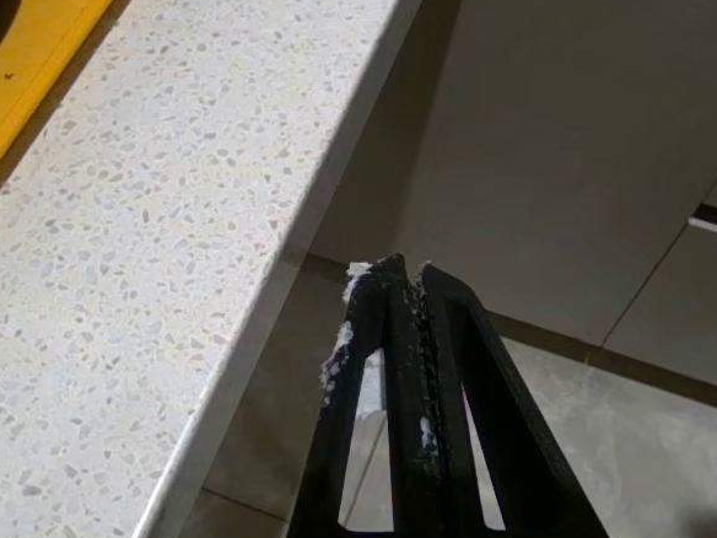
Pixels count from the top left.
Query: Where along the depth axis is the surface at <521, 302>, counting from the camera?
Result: I'd say 106.5 cm.
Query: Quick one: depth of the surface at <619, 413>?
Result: The camera is 114.1 cm from the surface at <619, 413>.
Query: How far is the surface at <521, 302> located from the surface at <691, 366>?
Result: Just about 23.3 cm.
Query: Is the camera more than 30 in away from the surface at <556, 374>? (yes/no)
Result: yes
